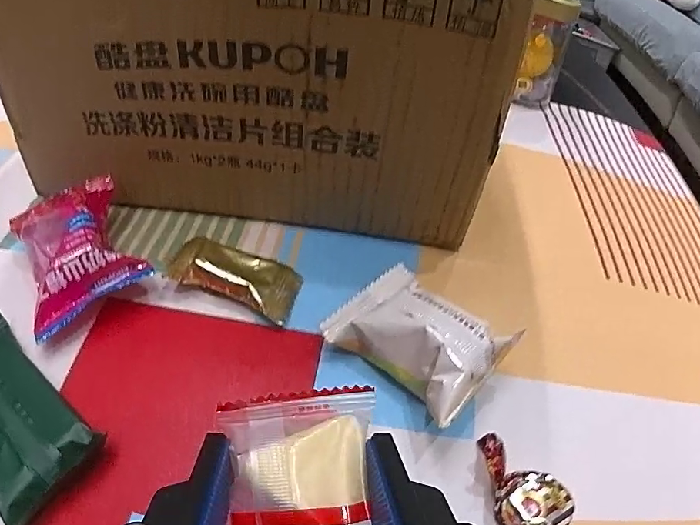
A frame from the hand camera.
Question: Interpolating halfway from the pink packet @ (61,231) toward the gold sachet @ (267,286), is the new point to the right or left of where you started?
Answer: Right.

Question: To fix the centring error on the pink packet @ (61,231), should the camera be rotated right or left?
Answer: Left.

